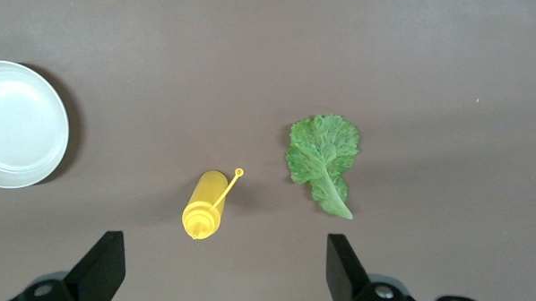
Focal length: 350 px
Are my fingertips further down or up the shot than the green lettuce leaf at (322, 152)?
Down
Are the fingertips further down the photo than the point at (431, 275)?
No
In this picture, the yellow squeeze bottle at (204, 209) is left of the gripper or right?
Left
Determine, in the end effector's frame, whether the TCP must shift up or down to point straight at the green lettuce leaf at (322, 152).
Down
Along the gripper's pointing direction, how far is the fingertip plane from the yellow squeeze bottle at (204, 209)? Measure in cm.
25.2 centimetres
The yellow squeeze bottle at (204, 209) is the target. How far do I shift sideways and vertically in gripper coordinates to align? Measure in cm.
4.4 centimetres left; 8.3 centimetres down
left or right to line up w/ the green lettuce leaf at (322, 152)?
Right
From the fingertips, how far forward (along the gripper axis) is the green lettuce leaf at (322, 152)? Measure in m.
0.372 metres
